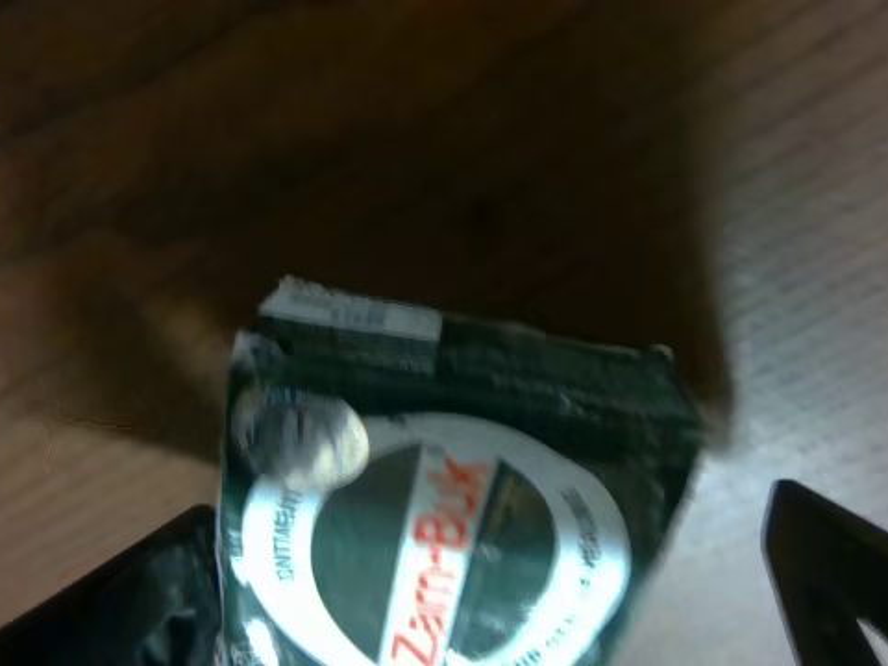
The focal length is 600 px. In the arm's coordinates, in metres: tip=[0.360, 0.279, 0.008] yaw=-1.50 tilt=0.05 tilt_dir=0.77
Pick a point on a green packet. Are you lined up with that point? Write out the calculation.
Green packet: at (463, 552)
Going straight down, the gripper lands at: (480, 550)
Offset right in the image ≈ -0.001 m
Offset up in the image ≈ 0.007 m
Image right, in the arm's axes = (cos(yaw), sin(yaw)) = (cos(-1.50), sin(-1.50)) = (0.071, -0.997)
Image up, in the arm's axes = (-sin(yaw), cos(yaw)) = (0.997, 0.071)
Move = offset right × image right + offset up × image up = -0.001 × (0.071, -0.997) + 0.007 × (0.997, 0.071) = (0.007, 0.001) m
New position = tip + move = (0.360, 0.279) + (0.007, 0.001) = (0.367, 0.280) m
Distance to move = √(0.007² + 0.001²) = 0.007 m
Lined up (within 0.02 m)? 0.007 < 0.02, so yes
